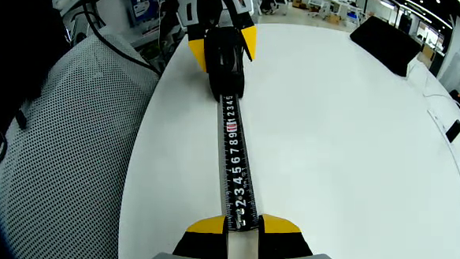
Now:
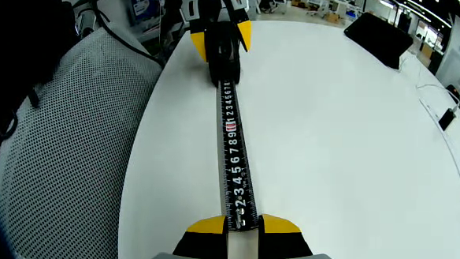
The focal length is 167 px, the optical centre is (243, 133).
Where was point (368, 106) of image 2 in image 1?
[377, 118]
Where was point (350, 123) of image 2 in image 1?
[359, 139]
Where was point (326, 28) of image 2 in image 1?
[331, 32]
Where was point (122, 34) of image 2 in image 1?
[116, 41]
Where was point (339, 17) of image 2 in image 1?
[341, 19]
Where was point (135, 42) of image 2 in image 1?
[129, 49]
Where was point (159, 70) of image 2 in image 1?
[156, 79]
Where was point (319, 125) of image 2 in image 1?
[328, 143]
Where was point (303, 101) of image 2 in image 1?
[311, 115]
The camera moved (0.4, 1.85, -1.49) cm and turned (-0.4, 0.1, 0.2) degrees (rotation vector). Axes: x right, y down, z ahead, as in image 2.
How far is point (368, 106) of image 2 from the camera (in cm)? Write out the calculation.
Same point in image 1: (377, 118)
Lens distortion: too large to triangulate
Depth by eye ~ 20.5 cm
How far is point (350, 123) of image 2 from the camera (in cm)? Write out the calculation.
Same point in image 1: (359, 139)
Lens distortion: too large to triangulate
Depth by eye ~ 18.7 cm
